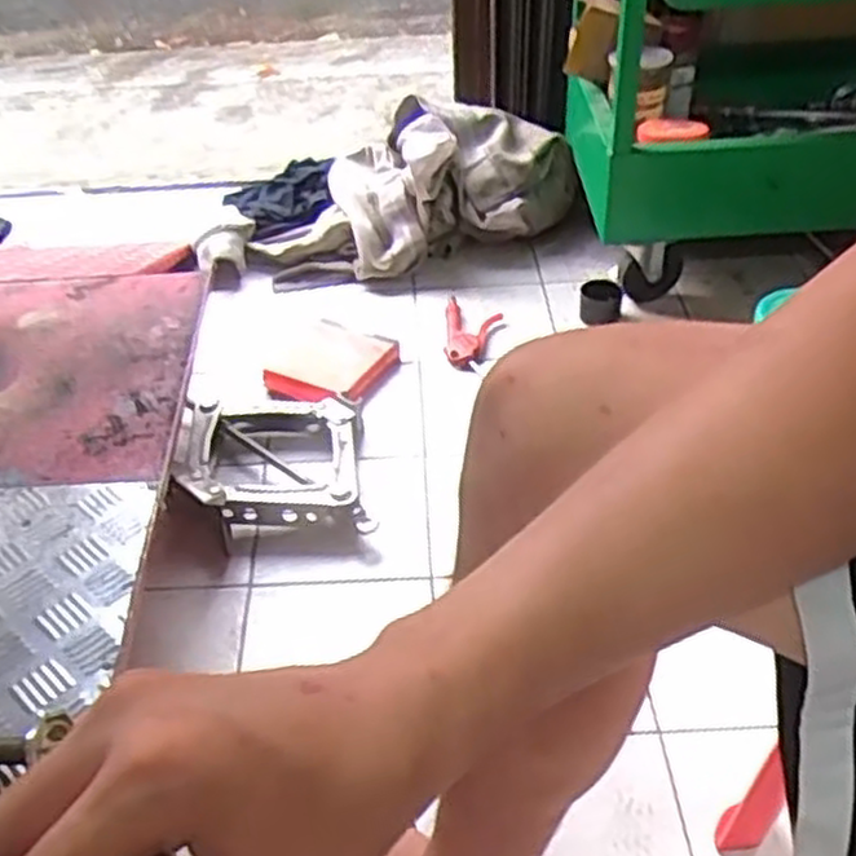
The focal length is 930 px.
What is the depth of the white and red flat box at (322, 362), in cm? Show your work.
Opposite edges: (267, 357), (399, 363)
True size: about 18.1 cm
Size in the image = sqrt((399 - 267)^2 + (363 - 357)^2) = 132 px
Depth = focal length * true size / size in the image = 930 * 18.1 / 132 = 127.5 cm
